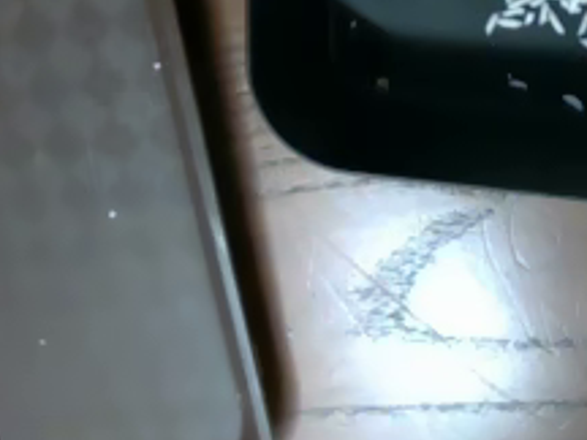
Can you tell me whether the point at (275, 188) or the point at (61, 403) is closer to the camera?
Answer:
the point at (275, 188)
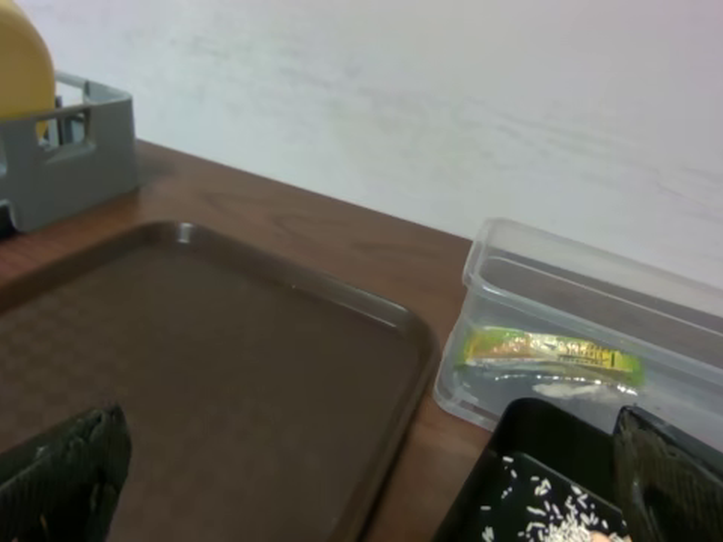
Can you tell me whether the point at (674, 26) or the point at (573, 416) is closer to the camera?
Answer:
the point at (573, 416)
